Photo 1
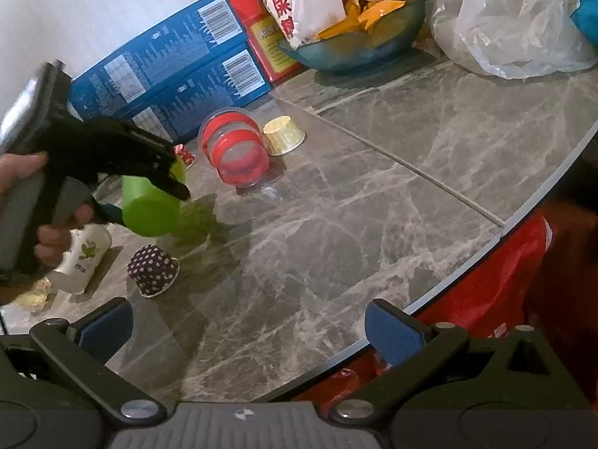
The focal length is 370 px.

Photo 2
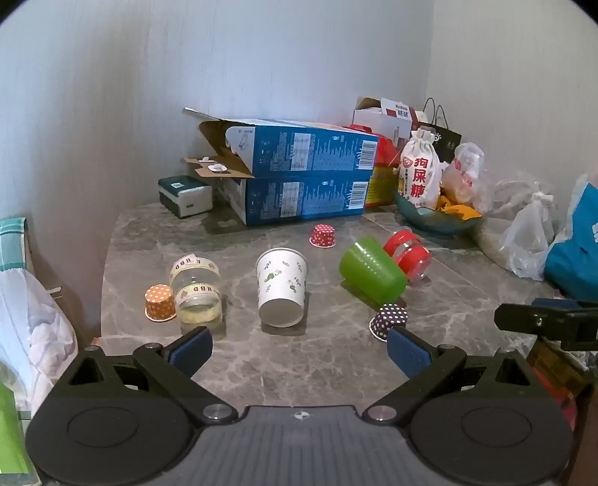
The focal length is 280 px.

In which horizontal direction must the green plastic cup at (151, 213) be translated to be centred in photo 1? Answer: Right
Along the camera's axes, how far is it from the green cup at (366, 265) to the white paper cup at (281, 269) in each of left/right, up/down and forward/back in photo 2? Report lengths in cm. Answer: Left by 11.0 centimeters / down by 0.4 centimeters / back by 4.1 centimeters
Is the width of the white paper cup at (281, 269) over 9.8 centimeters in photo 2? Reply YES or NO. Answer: NO
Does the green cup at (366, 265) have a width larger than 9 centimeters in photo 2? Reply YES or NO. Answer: NO
